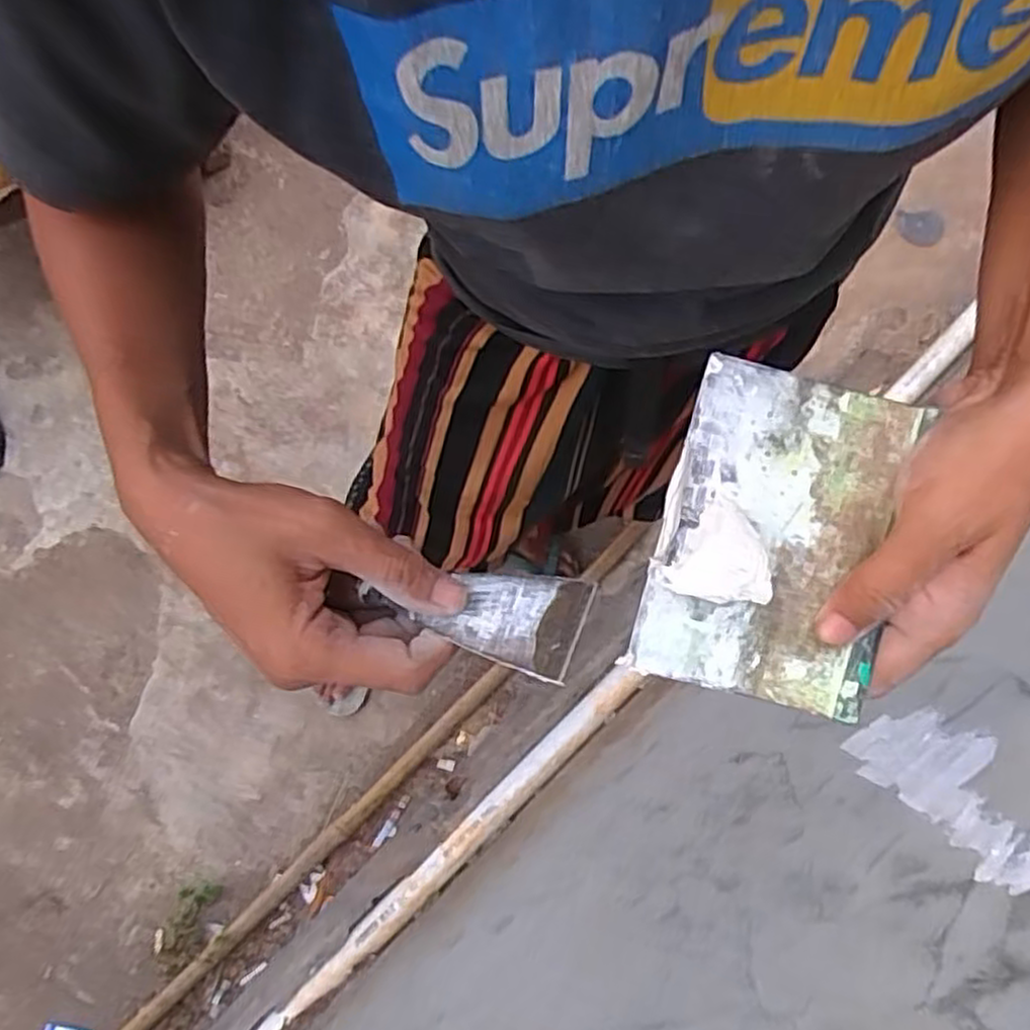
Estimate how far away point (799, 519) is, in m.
0.272
